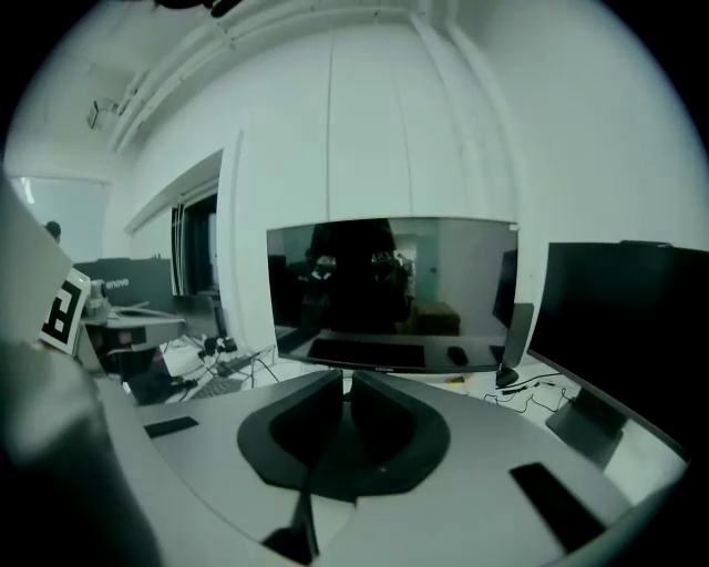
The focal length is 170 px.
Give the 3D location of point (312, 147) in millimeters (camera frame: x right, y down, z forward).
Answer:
(-164, -552, 549)

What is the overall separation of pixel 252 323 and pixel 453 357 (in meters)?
0.79

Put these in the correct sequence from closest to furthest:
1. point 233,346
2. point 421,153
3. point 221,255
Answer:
point 421,153 < point 233,346 < point 221,255

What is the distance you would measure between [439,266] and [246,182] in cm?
83.8

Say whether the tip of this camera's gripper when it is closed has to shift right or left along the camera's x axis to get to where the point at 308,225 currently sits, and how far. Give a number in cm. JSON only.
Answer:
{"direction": "left", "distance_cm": 10.1}

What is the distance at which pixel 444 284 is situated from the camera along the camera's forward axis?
336mm

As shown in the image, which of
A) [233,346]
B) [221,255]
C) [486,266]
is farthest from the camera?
[221,255]

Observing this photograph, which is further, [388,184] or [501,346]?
[388,184]

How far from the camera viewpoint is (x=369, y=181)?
0.55 m

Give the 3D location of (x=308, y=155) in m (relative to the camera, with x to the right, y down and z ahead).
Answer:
(-0.181, -0.518, 0.557)

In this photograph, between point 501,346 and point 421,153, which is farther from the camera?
point 421,153

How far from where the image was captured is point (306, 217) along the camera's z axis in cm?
59.5

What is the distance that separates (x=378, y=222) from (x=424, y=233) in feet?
0.33

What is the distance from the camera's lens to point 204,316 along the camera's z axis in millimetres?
627

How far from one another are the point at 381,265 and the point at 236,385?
1.838 ft

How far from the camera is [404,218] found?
334 mm

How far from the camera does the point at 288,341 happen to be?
0.43 metres

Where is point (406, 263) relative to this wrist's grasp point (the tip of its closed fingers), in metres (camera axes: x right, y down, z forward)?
(0.118, -0.101, 0.239)

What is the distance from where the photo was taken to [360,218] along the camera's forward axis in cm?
35.2

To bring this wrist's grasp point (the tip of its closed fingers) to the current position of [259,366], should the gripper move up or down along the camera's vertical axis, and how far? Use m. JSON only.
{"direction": "down", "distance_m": 0.252}

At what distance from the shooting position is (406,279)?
1.150 feet

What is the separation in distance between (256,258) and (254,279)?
0.09 meters

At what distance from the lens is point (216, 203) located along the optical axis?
0.87 metres

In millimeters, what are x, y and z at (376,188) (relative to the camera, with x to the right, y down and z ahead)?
(78, -345, 546)

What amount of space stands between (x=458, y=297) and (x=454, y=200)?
1.311 ft

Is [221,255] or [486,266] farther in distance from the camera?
[221,255]

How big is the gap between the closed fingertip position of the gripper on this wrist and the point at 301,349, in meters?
0.36
